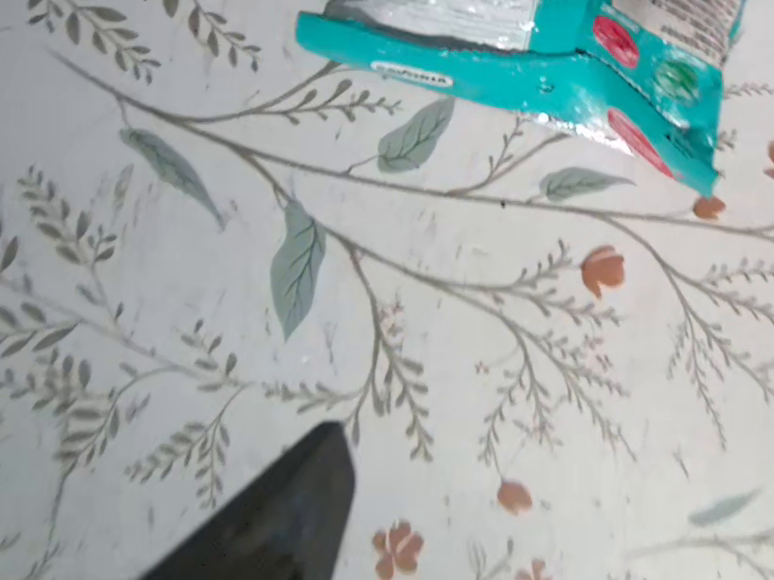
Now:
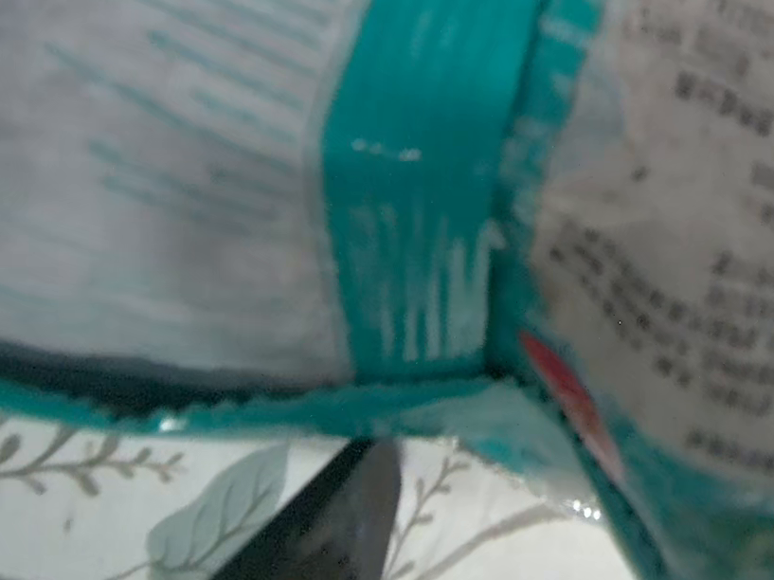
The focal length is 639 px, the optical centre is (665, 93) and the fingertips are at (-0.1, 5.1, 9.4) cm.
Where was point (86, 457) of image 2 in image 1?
[350, 102]
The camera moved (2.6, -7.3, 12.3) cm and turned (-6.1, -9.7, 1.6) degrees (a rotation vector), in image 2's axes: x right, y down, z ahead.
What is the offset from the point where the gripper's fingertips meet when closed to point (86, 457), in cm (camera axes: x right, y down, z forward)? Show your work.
In image 1: (350, 102)
Lens distortion: small
With the camera's turn undone = (350, 102) rotated by (6.1, 9.7, -1.6) degrees = (474, 42)
Disparity in y = 42 - 457 = -415 px
Pixels from centre = 42 - 93 = -51 px
Depth = (focal length * move down - pixels from centre * move ahead) / disparity = (639 * (-7.3) - (-51) * 12.3) / (-415) = (-4664.7 - (-627.3)) / (-415) = -4037.4 / (-415) = 9.7 cm
Right of the camera ~ -8.8 cm
Down from the camera ~ 5.2 cm
Offset = (right, down, depth) - fingertips = (-8.8, 5.2, 9.7) - (-0.1, 5.1, 9.4) = (-8.7, 0.1, 0.3) cm
Is that point where the fingertips would close? no
